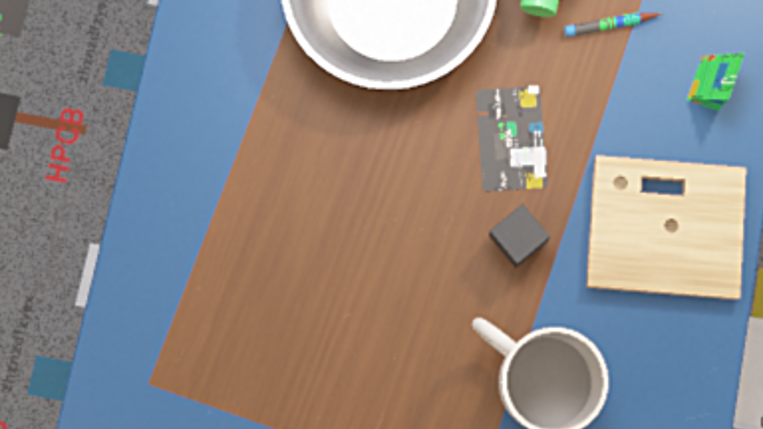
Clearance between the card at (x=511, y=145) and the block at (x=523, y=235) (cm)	1.7
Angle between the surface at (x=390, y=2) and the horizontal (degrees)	0
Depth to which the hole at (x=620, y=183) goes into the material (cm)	0.8
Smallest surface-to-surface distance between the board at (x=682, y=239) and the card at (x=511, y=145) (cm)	3.8
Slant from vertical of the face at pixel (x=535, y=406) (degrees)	90
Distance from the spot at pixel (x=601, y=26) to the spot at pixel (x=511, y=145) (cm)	12.6
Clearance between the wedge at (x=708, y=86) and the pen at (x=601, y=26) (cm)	4.7
